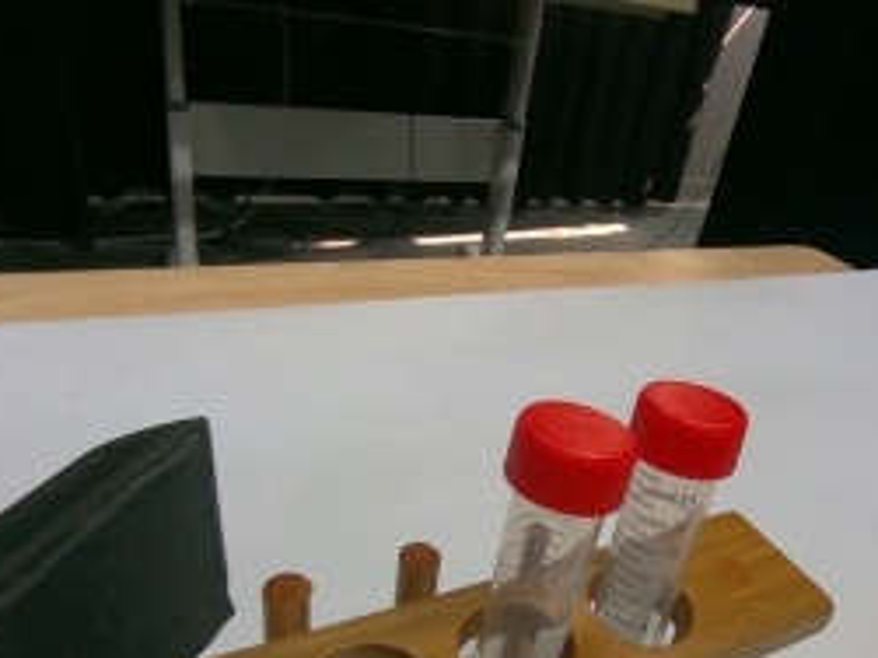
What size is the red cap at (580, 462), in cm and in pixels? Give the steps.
True size ≈ 1.9 cm
Edges: (511, 439), (627, 478)
Apparent size = √((627 − 511)² + (478 − 439)²) = 122 px
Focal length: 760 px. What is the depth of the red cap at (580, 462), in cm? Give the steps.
Depth = focal length × true size ÷ apparent size = 760 × 1.9 ÷ 122 = 11.8 cm
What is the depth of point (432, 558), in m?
0.176
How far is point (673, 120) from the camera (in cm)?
254.3
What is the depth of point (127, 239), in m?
1.816
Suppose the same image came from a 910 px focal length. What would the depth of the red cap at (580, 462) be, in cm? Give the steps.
Depth = focal length × true size ÷ apparent size = 910 × 1.9 ÷ 122 = 14.2 cm
